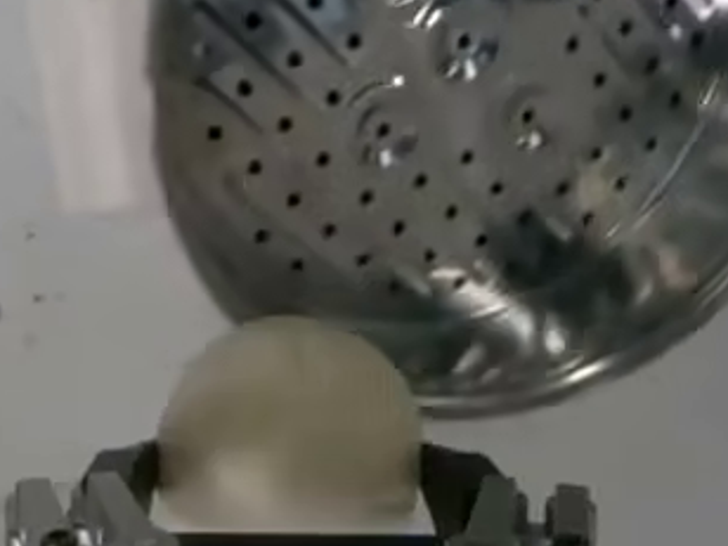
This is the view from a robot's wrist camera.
- Tell me the distance between the camera and the point at [710, 27]. Roughly is fine.
- ~40 cm
- Distance of the point at [308, 258] from the lens? Roughly is fine.
- ~38 cm
- At what distance from the camera does the point at [169, 31] appear? Roughly is fine.
- ~31 cm
- Please tell me whether the point at [478, 388] or the point at [140, 57] is farther from the camera.
- the point at [478, 388]
- Depth-wise, which is further back, the point at [648, 119] or the point at [611, 490]?
- the point at [611, 490]
- Using depth, how far is the point at [308, 258] from the point at [140, 57]? Roughly is fine.
- ~14 cm
